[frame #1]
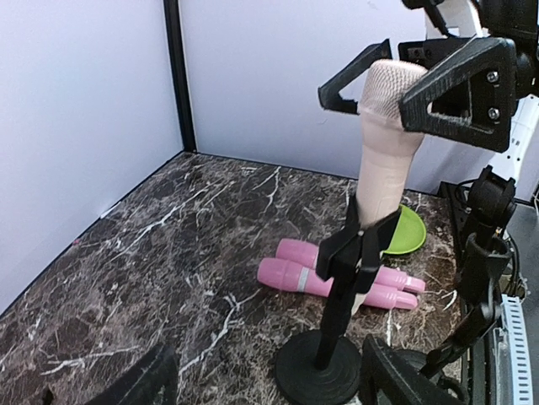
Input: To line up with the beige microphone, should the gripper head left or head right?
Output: right
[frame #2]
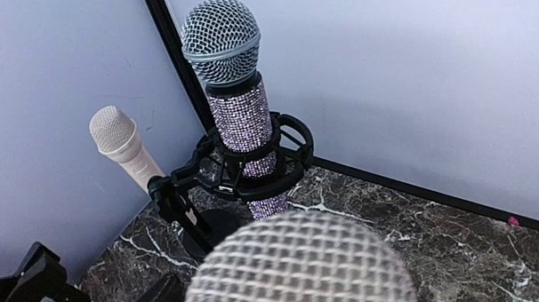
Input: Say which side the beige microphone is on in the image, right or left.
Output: left
